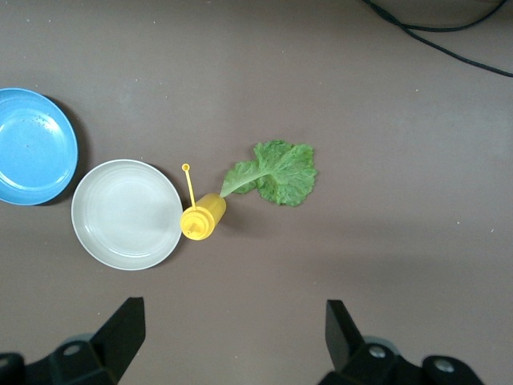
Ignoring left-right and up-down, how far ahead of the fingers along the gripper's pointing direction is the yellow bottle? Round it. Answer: 25cm
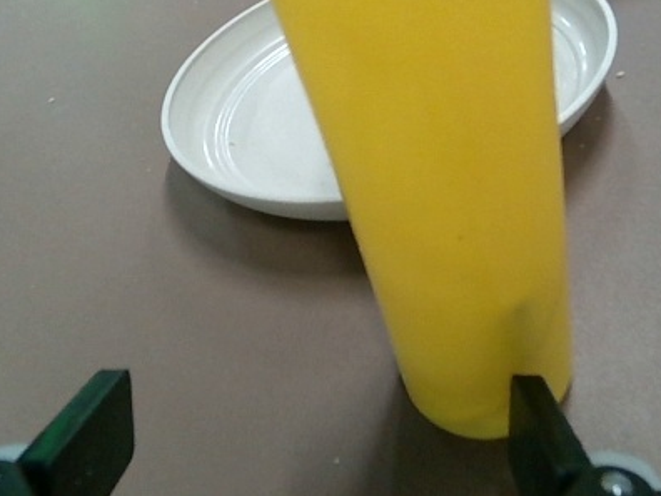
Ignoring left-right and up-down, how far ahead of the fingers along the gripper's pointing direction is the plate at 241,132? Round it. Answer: 13cm
